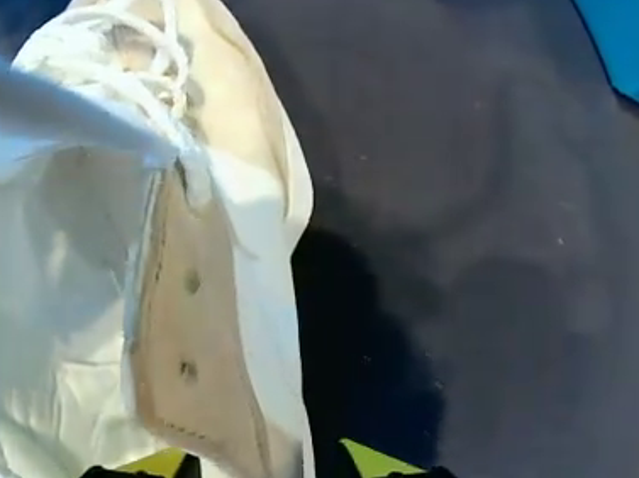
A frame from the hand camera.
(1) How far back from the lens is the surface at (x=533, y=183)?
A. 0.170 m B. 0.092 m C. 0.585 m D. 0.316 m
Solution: A.
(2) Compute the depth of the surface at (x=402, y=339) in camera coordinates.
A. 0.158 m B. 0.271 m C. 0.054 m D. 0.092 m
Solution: A.
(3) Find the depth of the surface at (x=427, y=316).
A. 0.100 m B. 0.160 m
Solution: B.
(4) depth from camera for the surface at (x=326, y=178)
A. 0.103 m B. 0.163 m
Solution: B.
